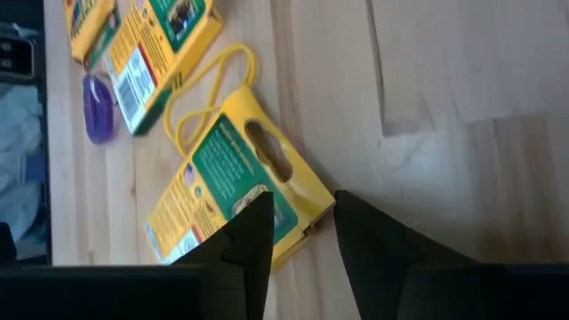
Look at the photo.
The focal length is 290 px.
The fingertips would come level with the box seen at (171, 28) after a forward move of 0.081 m.
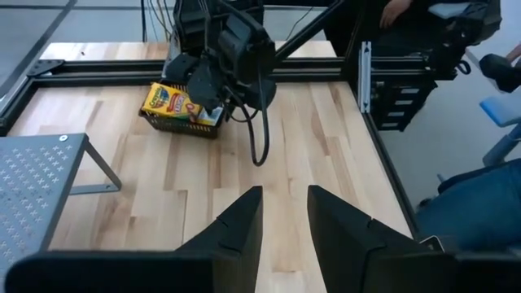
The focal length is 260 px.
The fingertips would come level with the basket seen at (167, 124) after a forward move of 0.391 m.
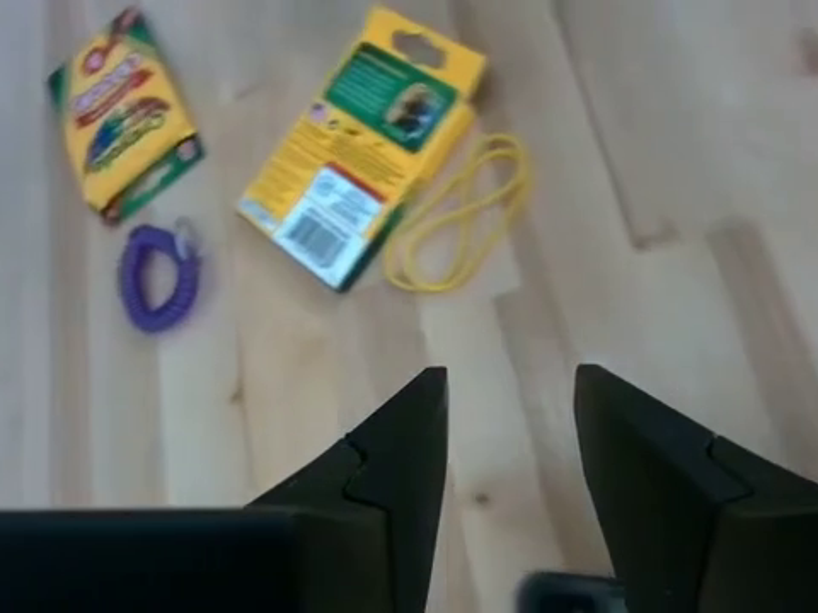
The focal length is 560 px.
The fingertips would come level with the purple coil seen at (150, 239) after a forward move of 0.163 m.
